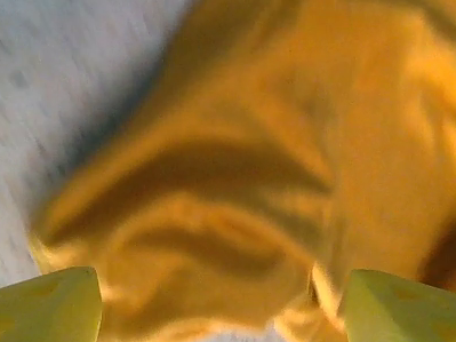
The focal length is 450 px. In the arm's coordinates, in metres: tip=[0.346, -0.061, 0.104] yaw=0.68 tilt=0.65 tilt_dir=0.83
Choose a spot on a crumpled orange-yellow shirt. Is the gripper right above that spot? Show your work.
Crumpled orange-yellow shirt: at (342, 117)
Going straight down, the gripper lands at: (86, 161)
Offset right in the image ~ 0.142 m
Offset up in the image ~ -0.018 m (measured in the arm's xy plane; from this camera angle, the point appears above the landing spot)
Image right, in the arm's axes = (cos(yaw), sin(yaw)) = (cos(0.68), sin(0.68)) = (0.778, 0.629)
Image up, in the arm's axes = (-sin(yaw), cos(yaw)) = (-0.629, 0.778)
Move = offset right * image right + offset up * image up = 0.142 * (0.778, 0.629) + (-0.018) * (-0.629, 0.778) = (0.122, 0.075) m
Goal = tip + move = (0.346, -0.061) + (0.122, 0.075) = (0.468, 0.014) m
Length of the move = sqrt(0.122**2 + 0.075**2) = 0.143 m
Lined up (within 0.02 m)? 0.143 >= 0.02, so no
